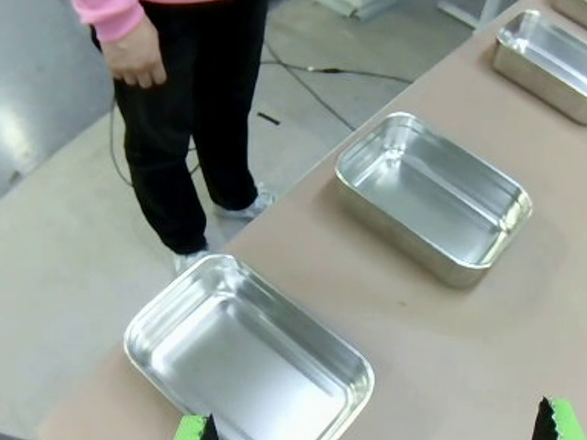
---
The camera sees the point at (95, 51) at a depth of 2.1 meters.
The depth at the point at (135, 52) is 0.8 meters.
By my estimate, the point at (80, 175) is 1.7 meters from the camera.
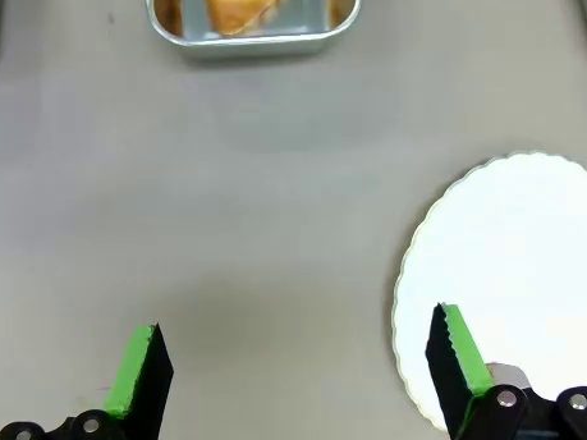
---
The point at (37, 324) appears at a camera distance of 0.3 meters.
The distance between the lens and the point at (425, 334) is 0.3 meters.
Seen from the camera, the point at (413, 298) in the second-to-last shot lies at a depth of 0.5 meters.
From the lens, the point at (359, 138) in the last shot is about 0.3 meters away.
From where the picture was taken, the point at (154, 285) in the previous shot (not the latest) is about 1.5 meters away.
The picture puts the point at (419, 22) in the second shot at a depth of 0.3 meters.
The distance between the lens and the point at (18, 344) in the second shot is 0.3 meters.
